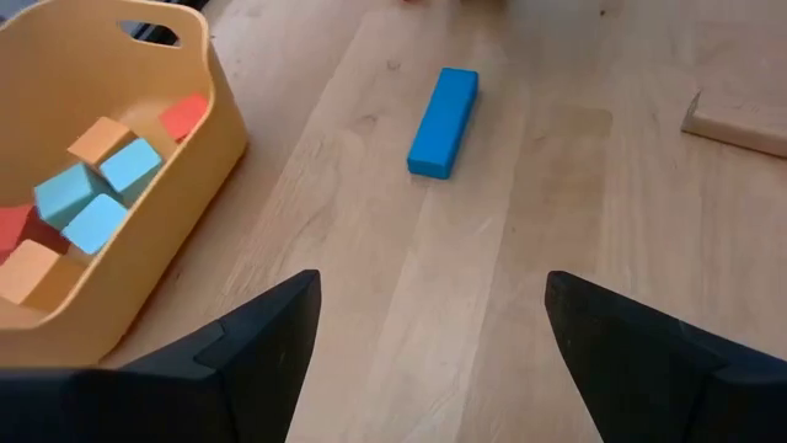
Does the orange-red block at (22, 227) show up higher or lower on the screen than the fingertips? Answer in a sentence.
The orange-red block at (22, 227) is higher in the picture.
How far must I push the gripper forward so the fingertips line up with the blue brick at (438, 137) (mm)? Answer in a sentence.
The forward offset of the blue brick at (438, 137) from the gripper's fingertips along the gripper's pointing direction is 138 millimetres.
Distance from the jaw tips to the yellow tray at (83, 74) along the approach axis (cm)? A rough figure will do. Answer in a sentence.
The gripper's remaining advance to be level with the yellow tray at (83, 74) is 19 centimetres.
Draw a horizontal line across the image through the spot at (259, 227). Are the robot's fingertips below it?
Yes.
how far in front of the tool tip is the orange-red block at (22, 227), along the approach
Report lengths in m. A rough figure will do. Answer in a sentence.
For the fingertips to be even with the orange-red block at (22, 227), the arm must advance 0.11 metres.
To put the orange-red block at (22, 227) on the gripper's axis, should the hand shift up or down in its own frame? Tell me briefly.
You'd move down.
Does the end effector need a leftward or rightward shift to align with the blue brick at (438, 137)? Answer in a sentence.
Relative to the end effector, the blue brick at (438, 137) falls on the right.
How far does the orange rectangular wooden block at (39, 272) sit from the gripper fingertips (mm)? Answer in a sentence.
The distance separating the orange rectangular wooden block at (39, 272) from the fingertips is 215 millimetres.
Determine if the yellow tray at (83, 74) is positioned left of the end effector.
yes
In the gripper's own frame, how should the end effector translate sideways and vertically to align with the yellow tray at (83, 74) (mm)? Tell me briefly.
It's 223 millimetres left and 61 millimetres up.
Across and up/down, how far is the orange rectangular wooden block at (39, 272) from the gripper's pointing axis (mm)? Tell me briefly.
It's 194 millimetres left and 37 millimetres down.
